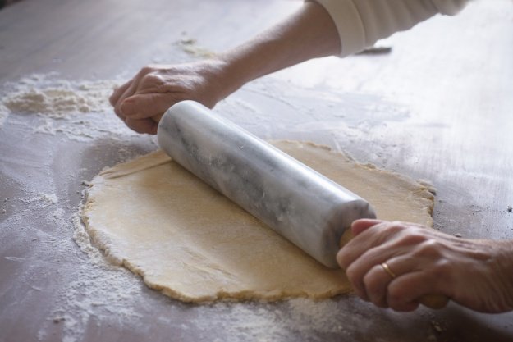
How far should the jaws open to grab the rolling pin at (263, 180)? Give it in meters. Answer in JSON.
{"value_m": 0.069}
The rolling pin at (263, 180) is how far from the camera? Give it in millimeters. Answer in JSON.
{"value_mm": 978}
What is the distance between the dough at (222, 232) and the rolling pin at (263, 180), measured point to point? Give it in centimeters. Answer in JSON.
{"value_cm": 7.0}
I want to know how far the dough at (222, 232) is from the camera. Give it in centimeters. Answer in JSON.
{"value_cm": 99.6}
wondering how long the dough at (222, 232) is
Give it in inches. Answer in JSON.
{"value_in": 13.9}
